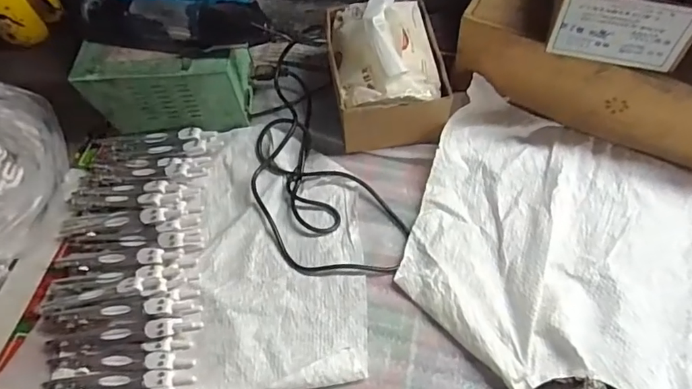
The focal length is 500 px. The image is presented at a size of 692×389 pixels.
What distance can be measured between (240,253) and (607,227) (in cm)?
35.4

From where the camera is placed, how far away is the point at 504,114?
20.69 inches

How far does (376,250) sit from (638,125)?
289 mm

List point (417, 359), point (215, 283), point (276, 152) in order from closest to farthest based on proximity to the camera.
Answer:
point (417, 359), point (215, 283), point (276, 152)

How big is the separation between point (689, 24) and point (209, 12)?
416 millimetres

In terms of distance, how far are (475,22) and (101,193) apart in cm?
42.1

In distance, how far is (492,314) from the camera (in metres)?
0.43

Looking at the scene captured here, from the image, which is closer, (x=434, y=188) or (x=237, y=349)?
(x=237, y=349)

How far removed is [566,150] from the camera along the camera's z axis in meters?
0.49

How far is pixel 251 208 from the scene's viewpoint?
507 millimetres

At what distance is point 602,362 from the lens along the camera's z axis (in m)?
0.41

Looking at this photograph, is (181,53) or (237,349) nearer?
(237,349)

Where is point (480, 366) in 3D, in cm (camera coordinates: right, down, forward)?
(11.5, 14.7, 42.1)

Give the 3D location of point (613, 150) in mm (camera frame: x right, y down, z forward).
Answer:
(280, -46, 506)

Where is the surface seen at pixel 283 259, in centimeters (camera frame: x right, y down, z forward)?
(-6.0, 6.3, 48.5)

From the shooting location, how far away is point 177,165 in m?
0.51

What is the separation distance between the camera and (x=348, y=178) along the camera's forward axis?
1.707 feet

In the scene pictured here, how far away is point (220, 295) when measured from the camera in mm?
470

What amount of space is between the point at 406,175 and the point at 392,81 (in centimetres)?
10.0

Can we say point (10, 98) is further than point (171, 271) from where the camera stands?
Yes

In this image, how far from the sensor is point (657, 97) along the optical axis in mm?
441

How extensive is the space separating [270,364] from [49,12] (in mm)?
522

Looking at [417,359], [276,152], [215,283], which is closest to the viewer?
[417,359]
